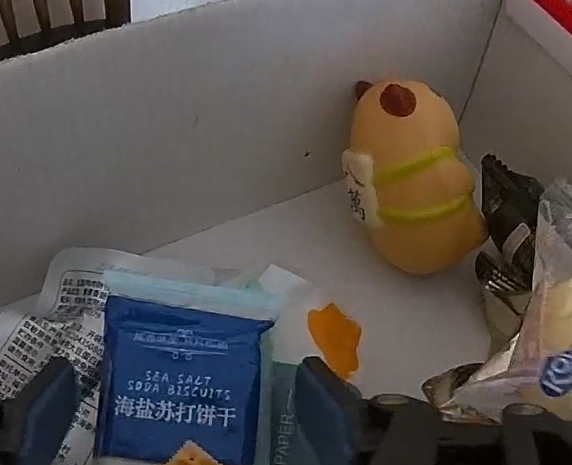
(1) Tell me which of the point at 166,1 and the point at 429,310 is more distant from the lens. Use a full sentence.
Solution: Comparing how far the point at 166,1 and the point at 429,310 are from the camera, the farther is the point at 166,1.
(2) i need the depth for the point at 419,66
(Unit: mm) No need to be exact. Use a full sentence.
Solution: The distance between the lens and the point at 419,66 is 246 mm.
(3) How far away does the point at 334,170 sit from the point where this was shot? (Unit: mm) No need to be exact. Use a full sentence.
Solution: Relative to the camera, the point at 334,170 sits at a depth of 275 mm.
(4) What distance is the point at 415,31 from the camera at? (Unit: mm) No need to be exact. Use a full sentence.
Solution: The z-distance from the camera to the point at 415,31 is 227 mm.
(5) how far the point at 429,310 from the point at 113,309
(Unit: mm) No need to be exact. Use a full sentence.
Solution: A straight line from the point at 429,310 to the point at 113,309 would be 139 mm long.
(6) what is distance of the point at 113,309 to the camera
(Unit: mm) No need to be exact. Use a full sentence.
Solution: The estimated depth of the point at 113,309 from the camera is 159 mm.
